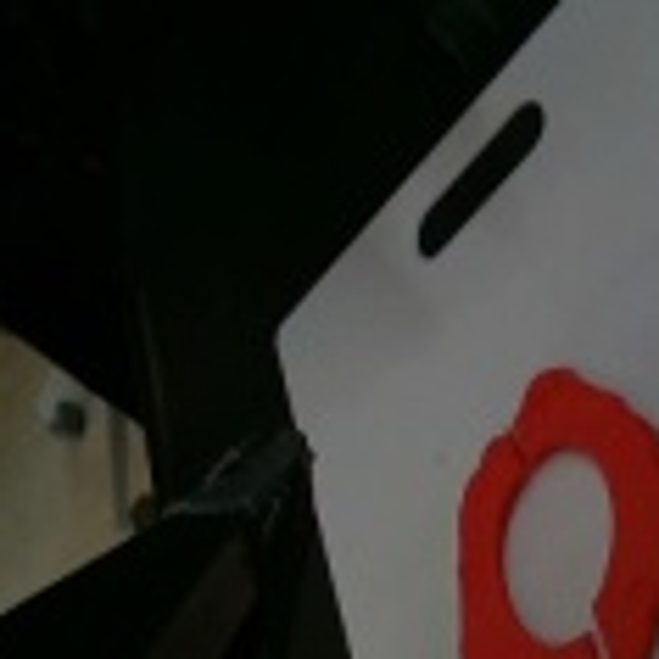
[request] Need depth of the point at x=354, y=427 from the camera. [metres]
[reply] 0.46 m
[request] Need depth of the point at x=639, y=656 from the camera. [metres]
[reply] 0.31 m
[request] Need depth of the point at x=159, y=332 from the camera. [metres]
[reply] 0.61 m
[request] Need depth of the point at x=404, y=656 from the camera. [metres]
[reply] 0.39 m
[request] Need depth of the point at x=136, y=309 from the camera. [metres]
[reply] 0.64 m
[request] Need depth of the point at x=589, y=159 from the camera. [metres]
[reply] 0.40 m
